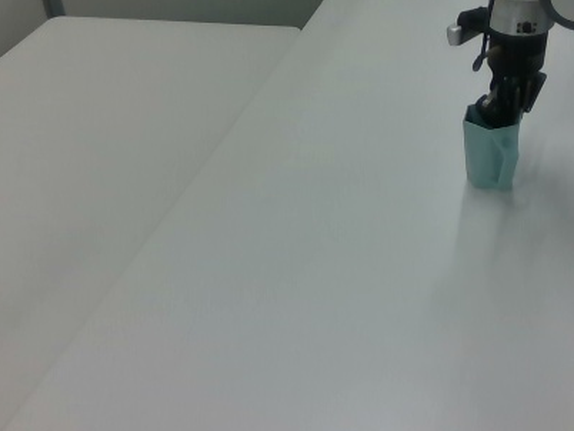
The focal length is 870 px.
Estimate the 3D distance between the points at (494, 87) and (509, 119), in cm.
6.1
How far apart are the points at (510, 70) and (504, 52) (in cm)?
2.7
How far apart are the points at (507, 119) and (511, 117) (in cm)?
0.7
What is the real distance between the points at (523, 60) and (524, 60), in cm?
0.2
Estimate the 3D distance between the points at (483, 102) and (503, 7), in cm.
13.2
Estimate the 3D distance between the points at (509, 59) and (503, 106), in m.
0.085
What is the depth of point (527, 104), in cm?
123.7
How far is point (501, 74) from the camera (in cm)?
116.5
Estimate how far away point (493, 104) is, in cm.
116.9
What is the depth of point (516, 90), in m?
1.183
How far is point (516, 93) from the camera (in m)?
1.185
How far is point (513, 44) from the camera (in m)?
1.133
